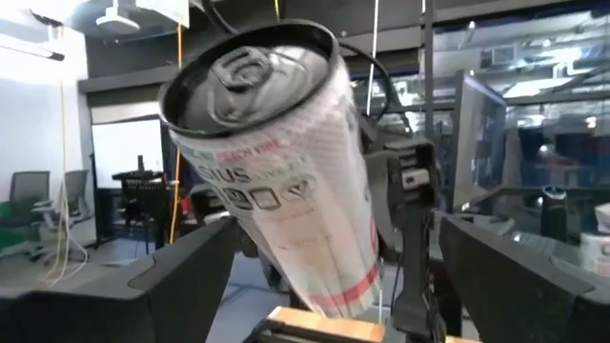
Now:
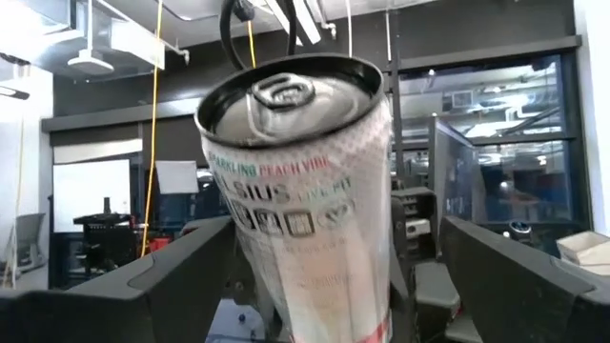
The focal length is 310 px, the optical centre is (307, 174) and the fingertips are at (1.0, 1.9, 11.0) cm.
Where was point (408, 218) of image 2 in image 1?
[405, 169]
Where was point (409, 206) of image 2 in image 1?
[405, 158]
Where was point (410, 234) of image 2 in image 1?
[408, 185]
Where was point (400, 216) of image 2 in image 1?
[396, 169]
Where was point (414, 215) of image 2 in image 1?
[412, 166]
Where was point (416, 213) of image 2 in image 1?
[415, 164]
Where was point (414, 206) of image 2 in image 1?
[411, 157]
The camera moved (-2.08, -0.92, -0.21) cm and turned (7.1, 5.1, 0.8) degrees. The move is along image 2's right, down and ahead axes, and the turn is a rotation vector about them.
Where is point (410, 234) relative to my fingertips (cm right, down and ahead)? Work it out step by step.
In image 1: (408, 185)
Lens distortion: small
With the camera's turn undone = (408, 185) rotated by (-7.1, -5.1, -0.8) degrees = (380, 222)
Disparity in x = 380 − 410 = -30 px
Pixels from centre = 380 − 307 = 73 px
Depth = (focal length × move right − pixels from centre × move ahead) ÷ disparity = (310 × (-2.08) − 73 × (-0.21)) ÷ (-30) = (-644.8 − (-15.33)) ÷ (-30) = -629.47 ÷ (-30) = 21.0 cm
Right of the camera = (x − centre x) × depth ÷ focal length = (410 − 307) × 21.0 ÷ 310 = 7.0 cm
Down from the camera = (y − centre y) × depth ÷ focal length = (234 − 174) × 21.0 ÷ 310 = 4.1 cm
From the fingertips = (right, down, depth) − fingertips = (7.0, 4.1, 21.0) − (1.0, 1.9, 11.0) = (6.0, 2.2, 10.0) cm
Between the fingers? no
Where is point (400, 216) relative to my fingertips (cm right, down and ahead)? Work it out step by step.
In image 1: (396, 169)
Lens distortion: small
With the camera's turn undone = (396, 169) rotated by (-7.1, -5.1, -0.8) degrees = (367, 206)
Disparity in x = 367 − 400 = -33 px
Pixels from centre = 367 − 307 = 60 px
Depth = (focal length × move right − pixels from centre × move ahead) ÷ disparity = (310 × (-2.08) − 60 × (-0.21)) ÷ (-33) = (-644.8 − (-12.6)) ÷ (-33) = -632.2 ÷ (-33) = 19.2 cm
Right of the camera = (x − centre x) × depth ÷ focal length = (400 − 307) × 19.2 ÷ 310 = 5.8 cm
Down from the camera = (y − centre y) × depth ÷ focal length = (216 − 174) × 19.2 ÷ 310 = 2.6 cm
From the fingertips = (right, down, depth) − fingertips = (5.8, 2.6, 19.2) − (1.0, 1.9, 11.0) = (4.8, 0.7, 8.2) cm
Between the fingers? no
